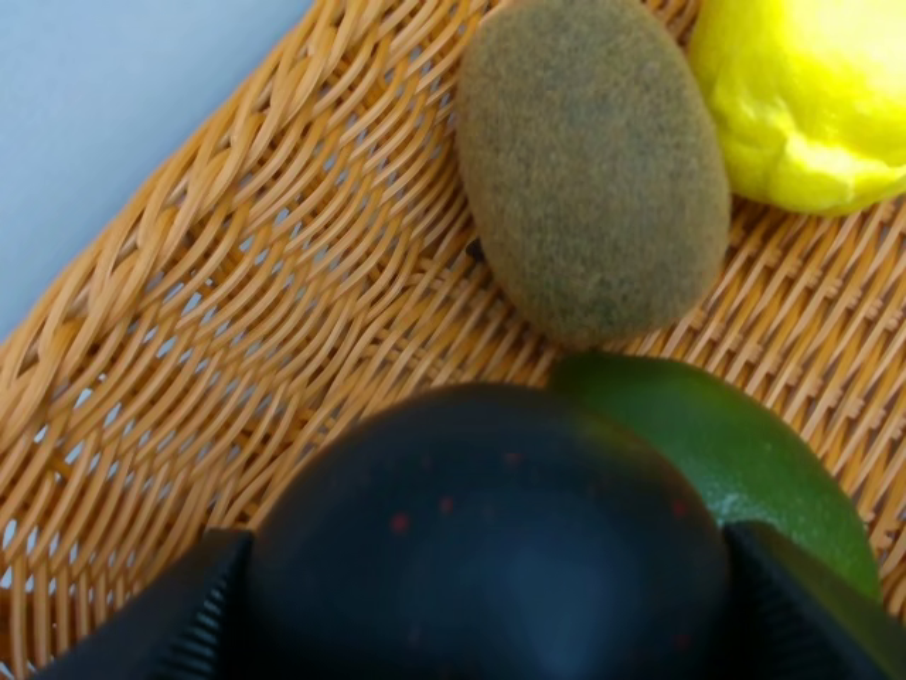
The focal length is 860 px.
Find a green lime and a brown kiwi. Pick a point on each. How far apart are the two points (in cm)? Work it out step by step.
Green lime: at (736, 454), depth ≈ 14.2 cm
Brown kiwi: at (593, 162), depth ≈ 16.5 cm
Offset in the image plane ≈ 5.6 cm
Depth offset = 16.5 − 14.2 = 2.3 cm
Total distance = √(offset in the image plane² + depth offset²) = √(5.6² + 2.3²) = 6.1 cm
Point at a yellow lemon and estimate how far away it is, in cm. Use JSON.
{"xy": [807, 99], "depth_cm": 17.2}
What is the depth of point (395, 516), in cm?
8.5
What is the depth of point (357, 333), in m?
0.199
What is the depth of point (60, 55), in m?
0.211
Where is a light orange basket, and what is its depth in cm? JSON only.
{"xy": [214, 356], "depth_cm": 18.2}
